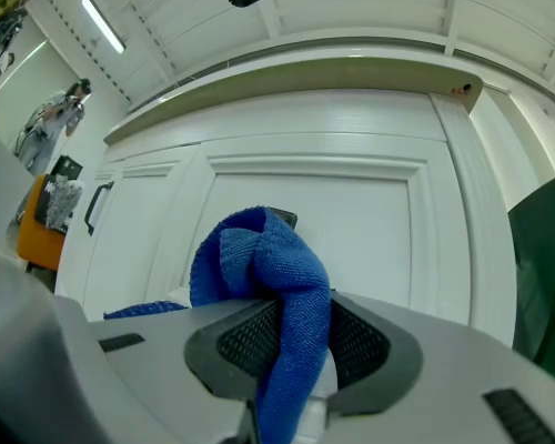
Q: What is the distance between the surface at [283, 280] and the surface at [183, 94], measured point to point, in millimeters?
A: 355 mm
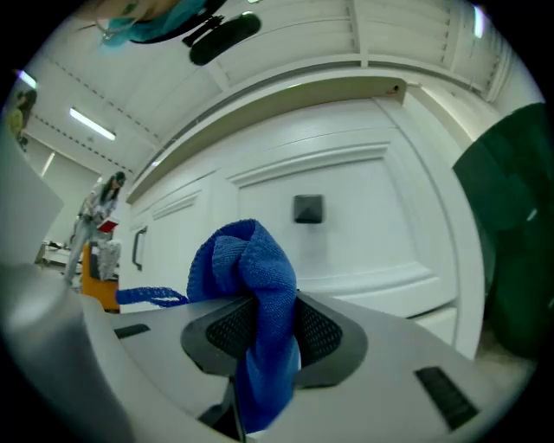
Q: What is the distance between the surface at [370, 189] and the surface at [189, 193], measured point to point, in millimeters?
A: 290 mm
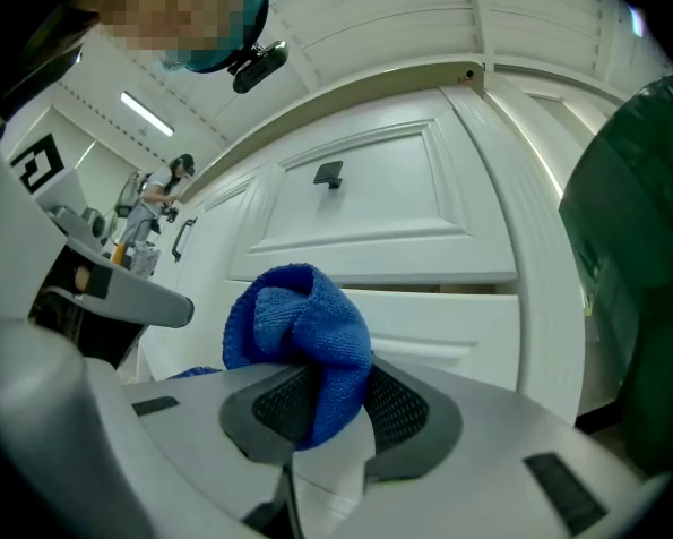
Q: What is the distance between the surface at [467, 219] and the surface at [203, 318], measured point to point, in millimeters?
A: 327 mm
